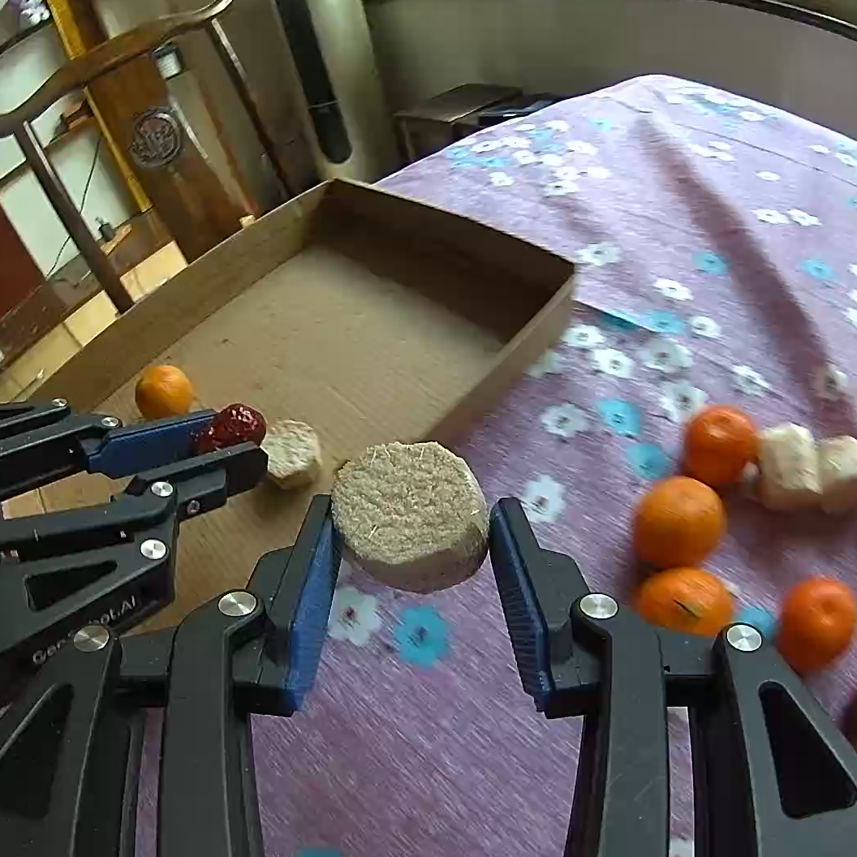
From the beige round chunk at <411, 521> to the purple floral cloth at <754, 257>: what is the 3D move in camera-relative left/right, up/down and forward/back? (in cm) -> 21.0 cm to the right / 10.5 cm up / 14.2 cm forward
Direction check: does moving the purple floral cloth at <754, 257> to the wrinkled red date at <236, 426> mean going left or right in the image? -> left
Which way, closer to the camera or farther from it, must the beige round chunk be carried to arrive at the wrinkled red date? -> farther
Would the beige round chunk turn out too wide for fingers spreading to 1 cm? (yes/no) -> yes
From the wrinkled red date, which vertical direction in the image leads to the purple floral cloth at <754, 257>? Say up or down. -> up
